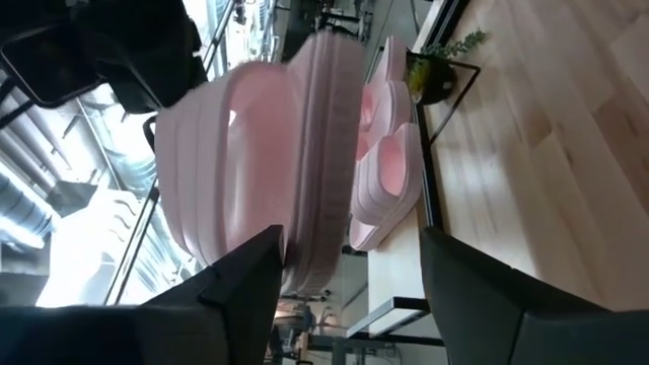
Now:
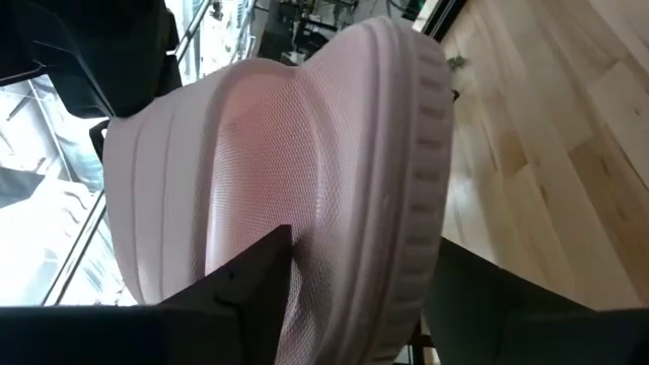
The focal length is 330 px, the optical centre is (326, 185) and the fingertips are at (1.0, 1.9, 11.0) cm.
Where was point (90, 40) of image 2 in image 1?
[136, 53]
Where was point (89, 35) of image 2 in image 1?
[135, 50]
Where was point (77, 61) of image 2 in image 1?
[130, 70]
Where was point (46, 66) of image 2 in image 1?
[106, 77]
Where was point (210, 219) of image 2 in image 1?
[231, 196]
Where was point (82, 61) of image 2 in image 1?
[134, 70]
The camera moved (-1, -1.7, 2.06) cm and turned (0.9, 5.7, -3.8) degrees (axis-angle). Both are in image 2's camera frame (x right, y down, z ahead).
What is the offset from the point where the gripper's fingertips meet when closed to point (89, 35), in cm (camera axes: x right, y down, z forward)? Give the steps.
In image 1: (135, 50)
Lens distortion: too large to triangulate
Depth ≈ 14.3 cm
Right of the camera ≈ -10.4 cm
Down from the camera ≈ -6.6 cm
From the fingertips = (right, down, depth) - fingertips = (-10.4, -6.6, 14.3) - (1.0, 1.9, 11.0) = (-11.4, -8.5, 3.3) cm
Is that point where the fingertips would close? no
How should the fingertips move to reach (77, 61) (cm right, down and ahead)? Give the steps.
In image 1: (130, 70)
Lens distortion: too large to triangulate
Depth ≈ 15.7 cm
Right of the camera ≈ -12.0 cm
Down from the camera ≈ -6.0 cm
From the fingertips = (right, down, depth) - fingertips = (-12.0, -6.0, 15.7) - (1.0, 1.9, 11.0) = (-13.0, -7.9, 4.7) cm
Is that point where the fingertips would close? no
